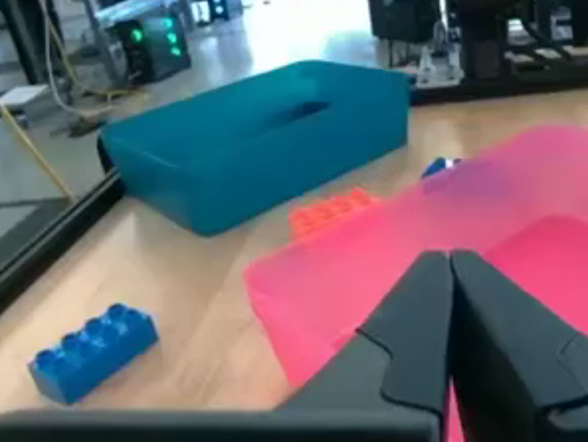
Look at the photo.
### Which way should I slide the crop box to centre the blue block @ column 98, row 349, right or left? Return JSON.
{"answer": "left"}

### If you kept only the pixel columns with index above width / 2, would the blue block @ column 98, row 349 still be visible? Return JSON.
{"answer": "no"}

